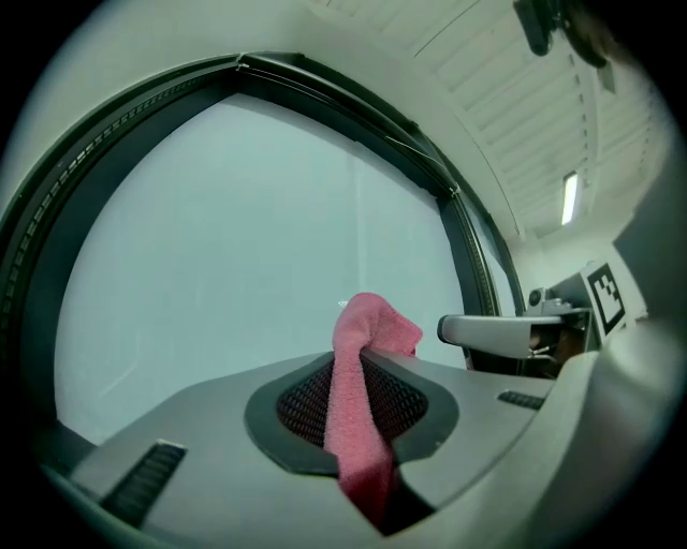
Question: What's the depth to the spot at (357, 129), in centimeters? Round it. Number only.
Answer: 39

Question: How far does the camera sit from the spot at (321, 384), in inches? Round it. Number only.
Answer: 3

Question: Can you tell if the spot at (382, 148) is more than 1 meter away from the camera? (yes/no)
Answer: no

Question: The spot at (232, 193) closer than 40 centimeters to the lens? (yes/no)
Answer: yes

